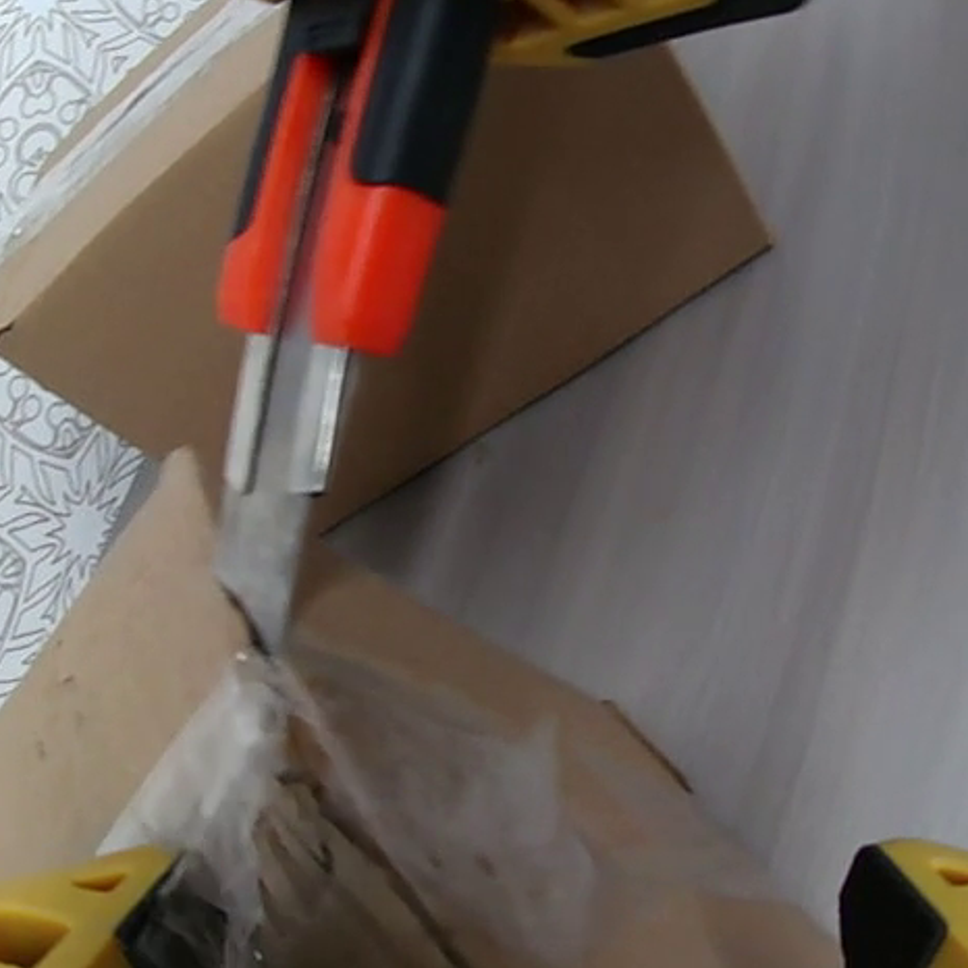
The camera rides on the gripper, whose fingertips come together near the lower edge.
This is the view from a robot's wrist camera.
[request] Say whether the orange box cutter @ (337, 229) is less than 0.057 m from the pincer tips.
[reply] nope
